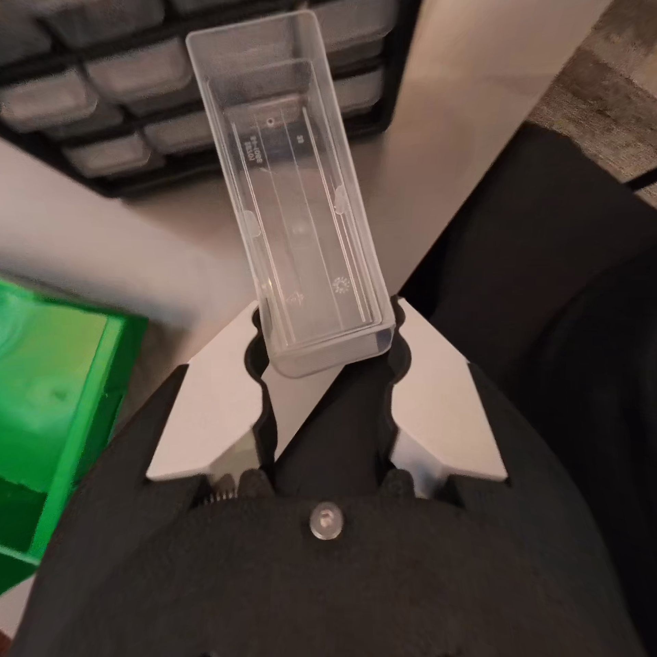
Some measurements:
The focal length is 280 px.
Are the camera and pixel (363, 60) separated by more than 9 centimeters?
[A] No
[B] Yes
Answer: [B]
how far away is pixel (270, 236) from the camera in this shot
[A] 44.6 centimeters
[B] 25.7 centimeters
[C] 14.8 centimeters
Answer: [C]
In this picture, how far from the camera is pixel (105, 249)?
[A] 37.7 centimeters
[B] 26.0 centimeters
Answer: [B]
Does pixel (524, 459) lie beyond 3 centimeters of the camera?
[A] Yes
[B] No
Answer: [A]
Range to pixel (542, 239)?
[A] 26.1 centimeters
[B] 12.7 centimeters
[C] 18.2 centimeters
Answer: [A]
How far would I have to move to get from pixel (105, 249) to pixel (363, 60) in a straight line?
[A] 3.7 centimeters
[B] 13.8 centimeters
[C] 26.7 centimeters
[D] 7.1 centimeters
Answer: [C]
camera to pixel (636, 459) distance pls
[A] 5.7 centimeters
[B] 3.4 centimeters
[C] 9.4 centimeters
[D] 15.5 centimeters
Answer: [D]
